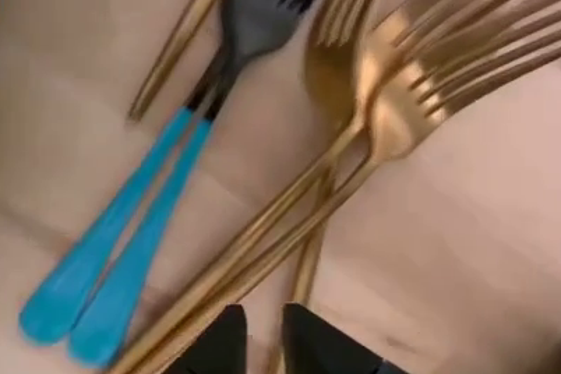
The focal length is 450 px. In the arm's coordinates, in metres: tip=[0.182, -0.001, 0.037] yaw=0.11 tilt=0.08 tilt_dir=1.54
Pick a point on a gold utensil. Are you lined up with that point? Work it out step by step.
Gold utensil: at (458, 64)
Where the gripper would land: (257, 257)
Error right in the image ≈ 0.062 m
Error up in the image ≈ 0.062 m
Image right, in the arm's axes = (cos(yaw), sin(yaw)) = (cos(0.11), sin(0.11)) = (0.994, 0.110)
Image up, in the arm's axes = (-sin(yaw), cos(yaw)) = (-0.110, 0.994)
Move = error right × image right + error up × image up = 0.062 × (0.994, 0.110) + 0.062 × (-0.110, 0.994) = (0.055, 0.068) m
Target = tip + move = (0.182, -0.001) + (0.055, 0.068) = (0.237, 0.067) m
Distance to move = √(0.055² + 0.068²) = 0.087 m
Lined up (within 0.02 m)? 0.087 ≥ 0.02, so no
